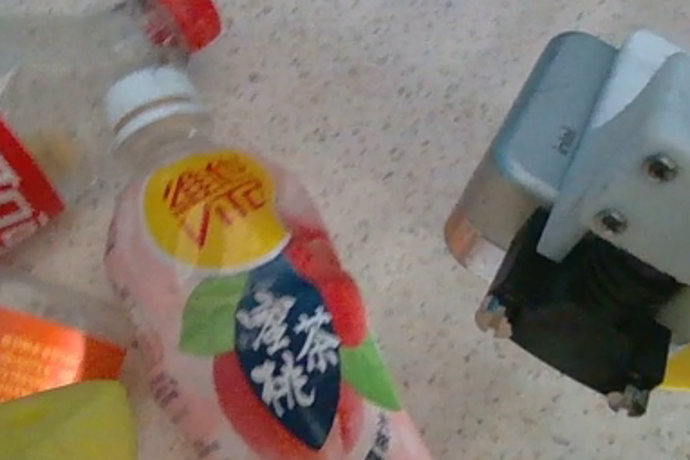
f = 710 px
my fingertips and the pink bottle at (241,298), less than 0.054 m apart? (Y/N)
N
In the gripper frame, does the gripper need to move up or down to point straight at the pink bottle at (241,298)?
down
